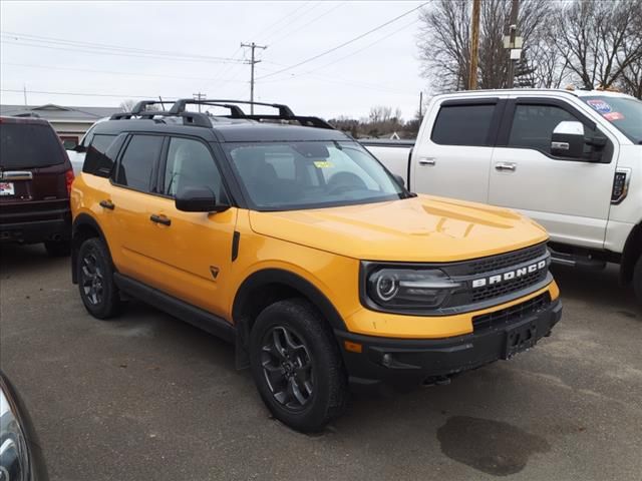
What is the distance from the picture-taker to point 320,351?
3.00 m

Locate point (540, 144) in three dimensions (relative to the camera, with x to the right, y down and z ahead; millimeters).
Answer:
(2242, -980, 5762)

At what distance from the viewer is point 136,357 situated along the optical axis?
14.7 ft

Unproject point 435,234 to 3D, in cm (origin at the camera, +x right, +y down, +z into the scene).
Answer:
(62, -3, 306)

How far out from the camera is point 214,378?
161 inches

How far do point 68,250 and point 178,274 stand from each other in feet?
15.6

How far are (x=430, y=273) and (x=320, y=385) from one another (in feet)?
2.80

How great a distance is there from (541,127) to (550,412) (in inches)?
129

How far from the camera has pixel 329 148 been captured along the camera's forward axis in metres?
4.36

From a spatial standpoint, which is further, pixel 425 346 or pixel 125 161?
pixel 125 161

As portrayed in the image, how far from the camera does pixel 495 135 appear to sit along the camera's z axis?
6105 mm

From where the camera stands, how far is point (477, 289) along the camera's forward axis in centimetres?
297

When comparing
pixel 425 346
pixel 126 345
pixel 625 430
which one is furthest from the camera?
pixel 126 345

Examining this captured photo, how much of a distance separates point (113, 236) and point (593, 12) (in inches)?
1669

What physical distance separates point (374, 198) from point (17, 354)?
10.3ft

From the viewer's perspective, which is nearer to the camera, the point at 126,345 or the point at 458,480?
the point at 458,480

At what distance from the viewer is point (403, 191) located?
4.39m

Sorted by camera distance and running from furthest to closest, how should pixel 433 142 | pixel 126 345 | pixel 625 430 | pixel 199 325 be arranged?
pixel 433 142
pixel 126 345
pixel 199 325
pixel 625 430

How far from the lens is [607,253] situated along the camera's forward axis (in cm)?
545

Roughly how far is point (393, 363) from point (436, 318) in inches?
12.3

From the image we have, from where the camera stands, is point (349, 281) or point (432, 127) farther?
point (432, 127)

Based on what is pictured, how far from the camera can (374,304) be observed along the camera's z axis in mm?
2848

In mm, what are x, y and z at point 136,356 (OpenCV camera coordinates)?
(-1471, 926, 4500)
